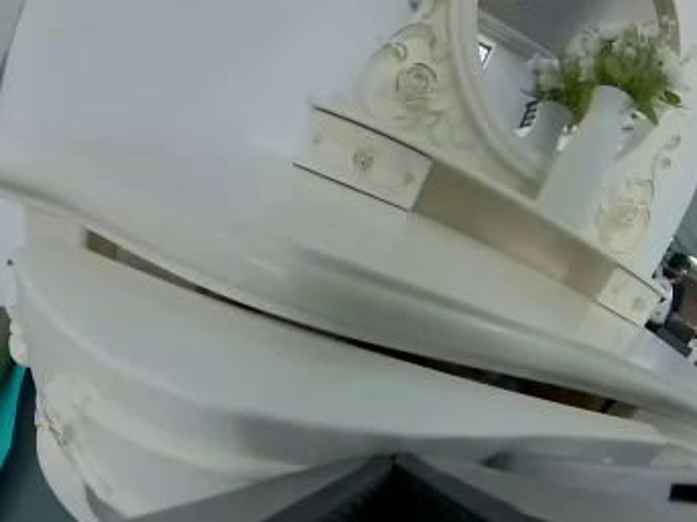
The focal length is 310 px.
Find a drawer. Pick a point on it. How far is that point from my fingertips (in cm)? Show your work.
Where the fingertips would meet: at (406, 436), depth ≈ 11.0 cm
Drawer: at (338, 149), depth ≈ 35.4 cm
Forward = object depth - fingertip depth = 35.4 - 11.0 = 24.4 cm
Right of the fingertips ≈ -6.6 cm
Down from the fingertips ≈ -23.3 cm
Total distance = sqrt(forward^2 + right^2 + down^2) = sqrt(24.4^2 + (-6.6)^2 + (-23.3)^2) = 34.4 cm
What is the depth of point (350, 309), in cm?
12.0
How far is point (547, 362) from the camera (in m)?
0.15
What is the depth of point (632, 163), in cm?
48.4
